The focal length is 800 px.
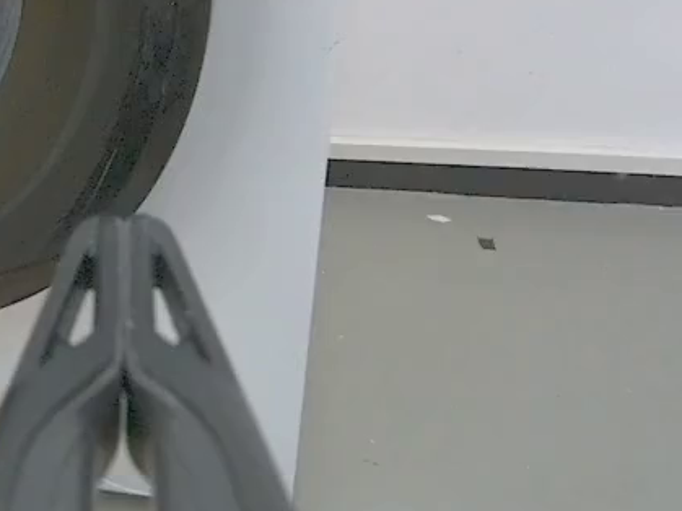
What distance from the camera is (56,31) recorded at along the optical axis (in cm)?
37.6

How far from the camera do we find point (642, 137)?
3.460ft

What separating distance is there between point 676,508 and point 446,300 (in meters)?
0.287

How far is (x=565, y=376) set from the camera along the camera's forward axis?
2.845 ft

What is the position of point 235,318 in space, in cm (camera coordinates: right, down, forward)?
(-6.8, 4.1, 52.2)

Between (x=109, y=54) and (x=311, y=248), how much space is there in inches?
6.93

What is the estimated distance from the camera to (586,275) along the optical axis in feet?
3.279

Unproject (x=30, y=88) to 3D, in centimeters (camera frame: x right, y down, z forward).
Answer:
(-16.2, -8.9, 39.8)

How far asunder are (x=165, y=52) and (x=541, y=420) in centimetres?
57.2

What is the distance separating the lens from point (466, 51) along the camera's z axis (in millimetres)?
975

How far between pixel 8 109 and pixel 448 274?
2.113ft

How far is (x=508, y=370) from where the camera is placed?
0.865m

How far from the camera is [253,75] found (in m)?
0.419

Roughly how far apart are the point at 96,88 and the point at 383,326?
555 mm

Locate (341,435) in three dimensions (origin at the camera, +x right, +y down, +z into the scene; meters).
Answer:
(-0.003, 0.163, 0.770)

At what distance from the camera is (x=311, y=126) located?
1.441 feet

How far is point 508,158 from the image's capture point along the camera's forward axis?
1056 millimetres

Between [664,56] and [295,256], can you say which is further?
[664,56]

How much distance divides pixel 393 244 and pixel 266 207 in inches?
21.59
